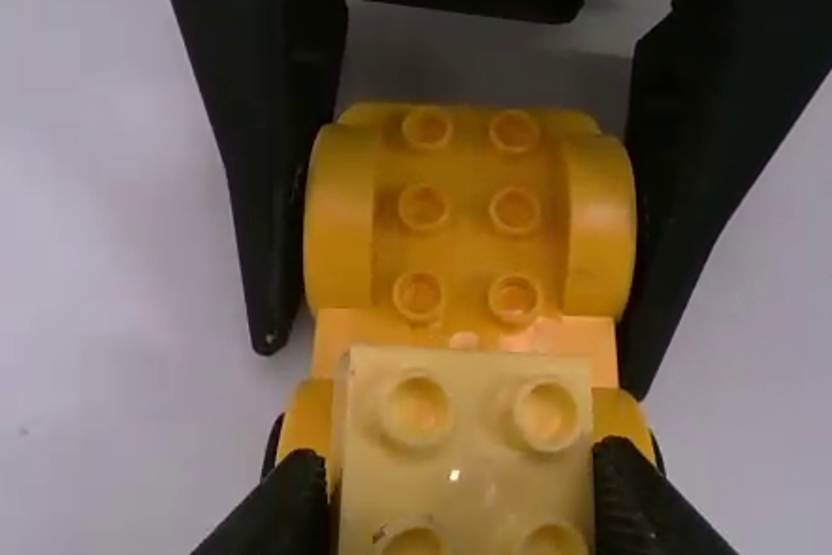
[INFO] depth of the pale yellow brick at pixel (469,501): 3.4 in
